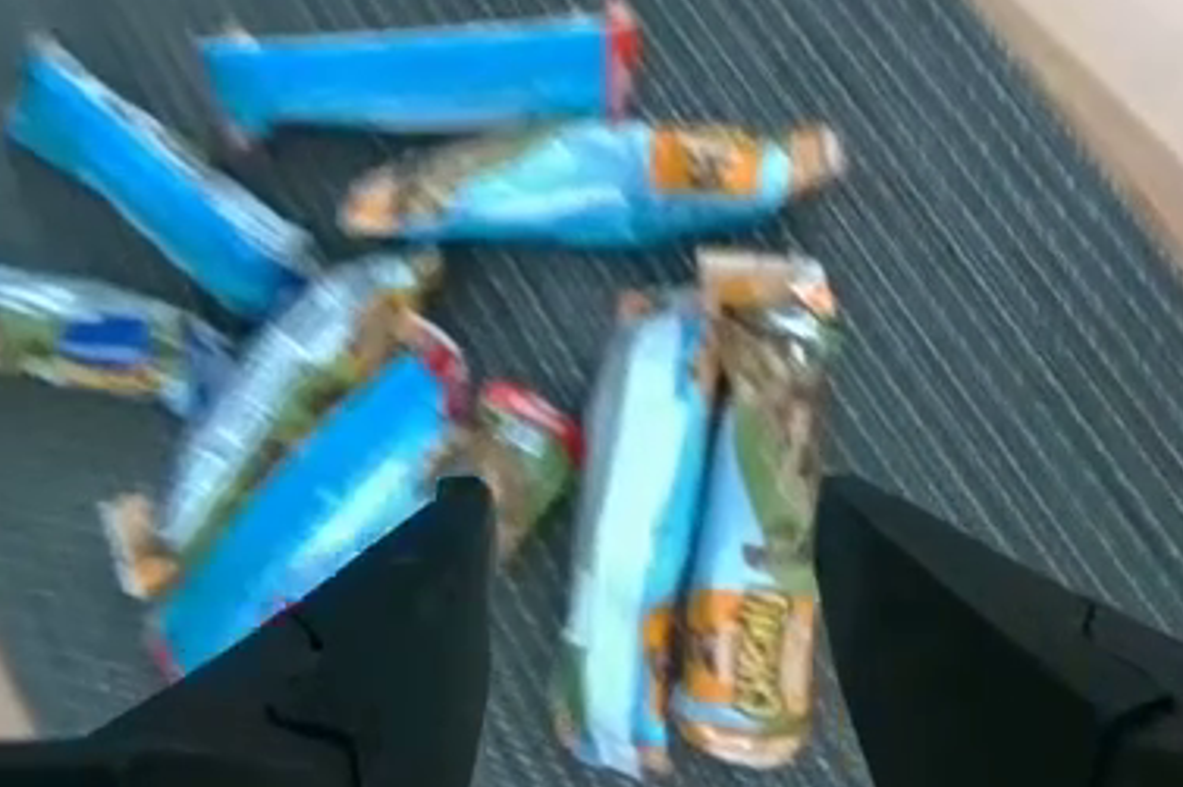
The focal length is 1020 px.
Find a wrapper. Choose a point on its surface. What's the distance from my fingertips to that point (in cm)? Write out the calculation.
Where the fingertips would meet: pixel (679, 530), depth ~ 10.9 cm
Wrapper: pixel (604, 186), depth ~ 28.1 cm
Forward = object depth - fingertip depth = 28.1 - 10.9 = 17.2 cm
Right of the fingertips ~ -0.4 cm
Down from the fingertips ~ -6.5 cm
Distance = sqrt(forward**2 + right**2 + down**2) = sqrt(17.2**2 + (-0.4)**2 + (-6.5)**2) = 18.4 cm
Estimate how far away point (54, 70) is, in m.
0.324
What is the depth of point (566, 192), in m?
0.283
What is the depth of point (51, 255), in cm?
33.4
